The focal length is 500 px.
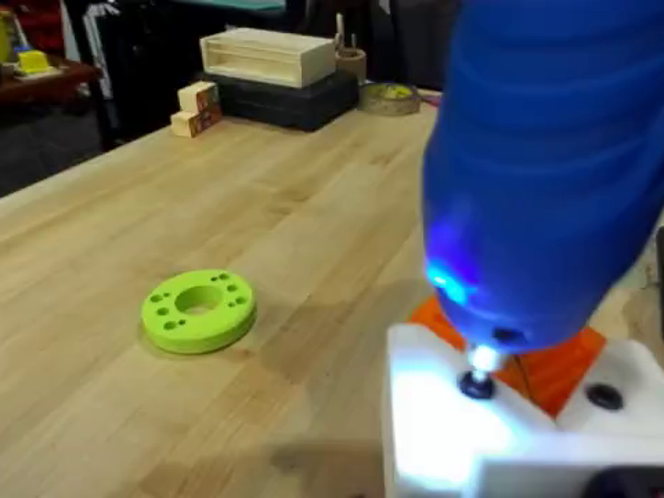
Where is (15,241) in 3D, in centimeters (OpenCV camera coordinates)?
(-31.8, -0.8, 53.0)

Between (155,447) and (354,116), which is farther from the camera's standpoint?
(354,116)

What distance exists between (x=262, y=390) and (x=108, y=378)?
0.112m

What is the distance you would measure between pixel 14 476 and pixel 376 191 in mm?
446

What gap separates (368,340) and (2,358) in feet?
0.905

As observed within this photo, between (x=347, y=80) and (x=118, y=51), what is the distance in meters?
1.651

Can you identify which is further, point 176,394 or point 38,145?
point 38,145

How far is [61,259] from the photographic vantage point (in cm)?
50.0

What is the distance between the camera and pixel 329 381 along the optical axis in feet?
1.206

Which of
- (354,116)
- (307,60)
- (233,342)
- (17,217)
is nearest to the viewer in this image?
(233,342)

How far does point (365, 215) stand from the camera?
571 mm

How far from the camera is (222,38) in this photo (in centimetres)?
82.3

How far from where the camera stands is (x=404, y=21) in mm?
1406

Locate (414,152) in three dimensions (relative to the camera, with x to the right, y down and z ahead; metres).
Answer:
(0.120, -0.139, 0.724)

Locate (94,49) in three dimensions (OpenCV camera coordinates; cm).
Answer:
(-109.4, -92.6, 242.0)

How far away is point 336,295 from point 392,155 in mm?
324

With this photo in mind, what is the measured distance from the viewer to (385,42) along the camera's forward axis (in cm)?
149.6

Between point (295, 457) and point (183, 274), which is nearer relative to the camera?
point (295, 457)

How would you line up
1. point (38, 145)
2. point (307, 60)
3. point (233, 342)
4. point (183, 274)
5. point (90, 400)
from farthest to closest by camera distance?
1. point (38, 145)
2. point (307, 60)
3. point (183, 274)
4. point (233, 342)
5. point (90, 400)

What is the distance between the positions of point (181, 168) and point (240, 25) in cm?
135.3

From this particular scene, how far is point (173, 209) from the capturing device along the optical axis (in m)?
0.584

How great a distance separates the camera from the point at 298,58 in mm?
753

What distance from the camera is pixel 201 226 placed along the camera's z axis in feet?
1.810
